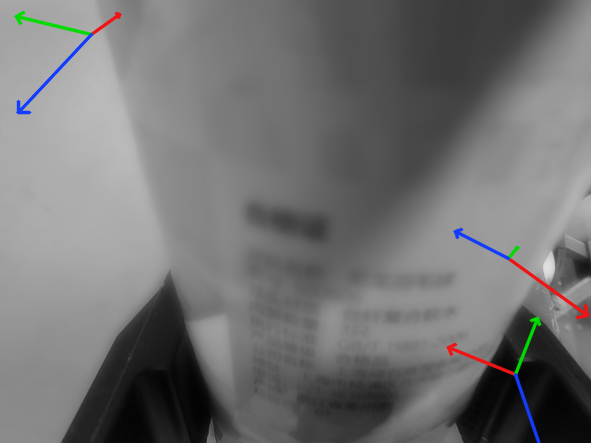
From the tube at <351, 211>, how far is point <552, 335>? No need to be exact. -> The 3D distance between the tube at <351, 211> and point <552, 335> comes to 5 centimeters.
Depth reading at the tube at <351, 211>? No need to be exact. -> Looking through the camera, the tube at <351, 211> is about 5 centimeters away.
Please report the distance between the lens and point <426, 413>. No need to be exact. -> Along the camera's viewing axis, point <426, 413> is 6 centimeters out.
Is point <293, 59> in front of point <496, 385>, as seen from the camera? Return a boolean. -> True
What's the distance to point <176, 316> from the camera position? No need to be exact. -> From the viewpoint of this photo, point <176, 316> is 6 centimeters away.
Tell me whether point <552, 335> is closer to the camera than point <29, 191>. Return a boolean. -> True
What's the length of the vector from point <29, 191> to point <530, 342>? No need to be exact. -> The segment joining point <29, 191> and point <530, 342> has a length of 15 centimeters.
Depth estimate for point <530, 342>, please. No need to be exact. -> Point <530, 342> lies at roughly 6 centimeters from the camera.
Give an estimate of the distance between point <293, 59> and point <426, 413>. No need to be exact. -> As the crow flies, point <293, 59> to point <426, 413> is 6 centimeters.
